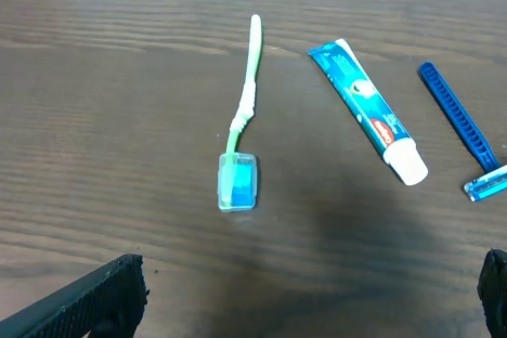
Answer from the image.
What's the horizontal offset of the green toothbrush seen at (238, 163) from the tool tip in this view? Roughly 1.6in to the left.
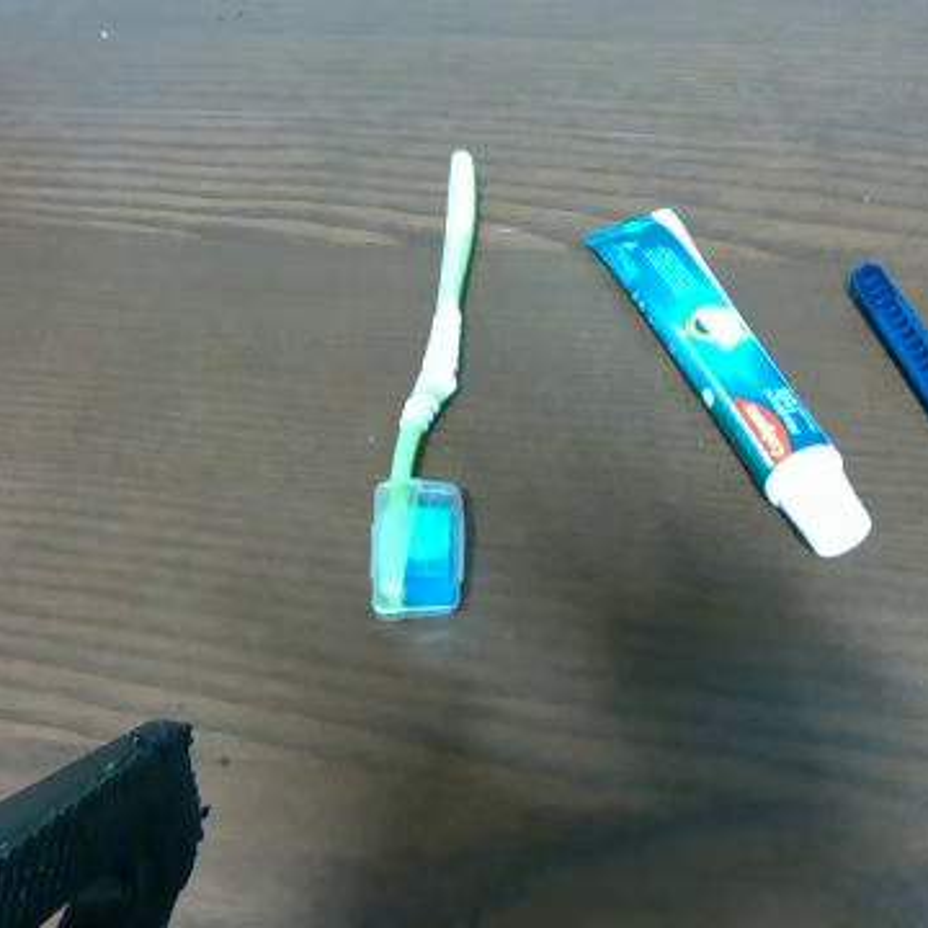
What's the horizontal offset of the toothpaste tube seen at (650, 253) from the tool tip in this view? Roughly 0.9in to the right.
